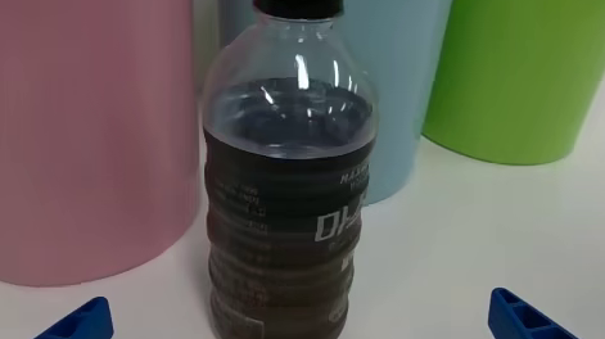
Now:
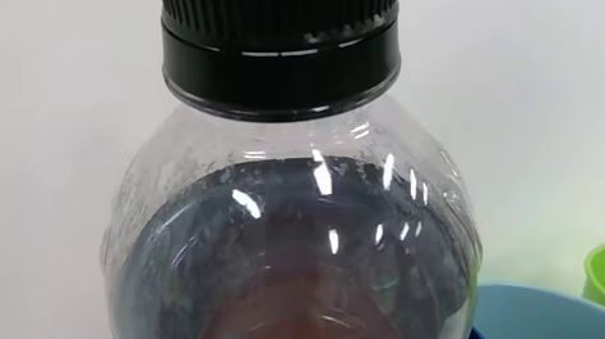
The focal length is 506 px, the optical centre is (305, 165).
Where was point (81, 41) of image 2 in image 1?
out of view
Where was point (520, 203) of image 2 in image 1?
out of view
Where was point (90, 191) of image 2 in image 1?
out of view
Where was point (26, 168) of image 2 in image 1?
out of view
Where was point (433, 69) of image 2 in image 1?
out of view
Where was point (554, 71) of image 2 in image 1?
out of view
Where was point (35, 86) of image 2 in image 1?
out of view
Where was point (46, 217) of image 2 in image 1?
out of view
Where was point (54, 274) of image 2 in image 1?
out of view
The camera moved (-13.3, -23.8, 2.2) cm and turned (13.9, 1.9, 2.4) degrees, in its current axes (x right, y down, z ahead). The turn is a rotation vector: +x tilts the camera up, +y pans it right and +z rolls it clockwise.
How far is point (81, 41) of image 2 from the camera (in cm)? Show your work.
In image 1: out of view, so can't triangulate
Depth by eye ≈ 24.9 cm
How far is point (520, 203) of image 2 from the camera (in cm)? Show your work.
In image 1: out of view, so can't triangulate
Depth by eye ≈ 41.8 cm
